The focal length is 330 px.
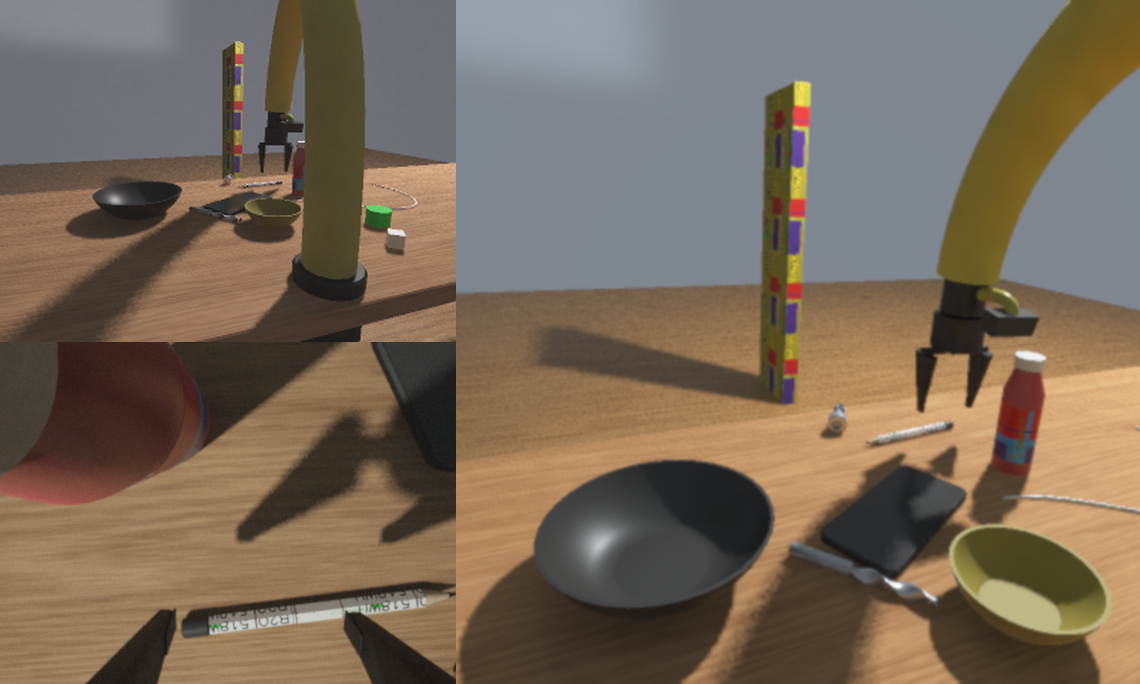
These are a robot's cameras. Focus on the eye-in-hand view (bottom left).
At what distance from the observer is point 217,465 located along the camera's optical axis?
15.5cm

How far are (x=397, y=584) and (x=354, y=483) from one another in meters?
0.058

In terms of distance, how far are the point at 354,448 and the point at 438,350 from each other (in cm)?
5.1

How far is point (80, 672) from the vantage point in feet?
0.591

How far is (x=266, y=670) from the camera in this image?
17.8cm

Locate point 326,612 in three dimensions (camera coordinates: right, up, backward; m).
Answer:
(0.048, -0.049, -0.160)

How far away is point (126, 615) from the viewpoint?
0.566 ft

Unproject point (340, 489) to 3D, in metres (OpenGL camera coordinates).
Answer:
(0.054, 0.011, -0.156)

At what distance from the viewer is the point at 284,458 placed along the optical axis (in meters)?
0.153

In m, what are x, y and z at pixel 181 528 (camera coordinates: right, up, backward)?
(-0.022, -0.007, -0.162)

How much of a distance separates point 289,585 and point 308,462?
63 millimetres

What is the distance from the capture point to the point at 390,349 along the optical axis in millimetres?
134

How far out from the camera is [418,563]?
0.163 metres

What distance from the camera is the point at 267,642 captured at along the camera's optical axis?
174mm

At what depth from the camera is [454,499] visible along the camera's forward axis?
0.511ft

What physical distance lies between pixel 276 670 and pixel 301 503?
3.64 inches
